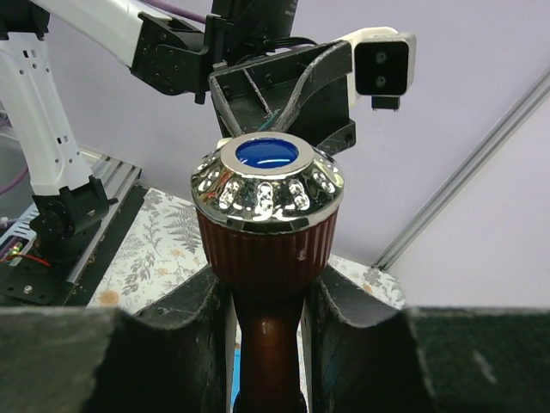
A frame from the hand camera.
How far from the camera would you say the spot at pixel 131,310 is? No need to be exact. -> Seen from the camera, the spot at pixel 131,310 lies at a depth of 532 millimetres.
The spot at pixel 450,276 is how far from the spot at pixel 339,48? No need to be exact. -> The distance separating the spot at pixel 339,48 and the spot at pixel 450,276 is roughly 721 millimetres.
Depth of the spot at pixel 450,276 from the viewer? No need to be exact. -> The distance between the camera and the spot at pixel 450,276 comes out to 782 millimetres.
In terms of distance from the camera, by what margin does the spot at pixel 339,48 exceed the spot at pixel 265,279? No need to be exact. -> Taking the spot at pixel 265,279 as the reference, the spot at pixel 339,48 is farther away by 144 millimetres.
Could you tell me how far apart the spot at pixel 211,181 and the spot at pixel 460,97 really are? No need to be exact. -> The segment joining the spot at pixel 211,181 and the spot at pixel 460,97 has a length of 809 millimetres.
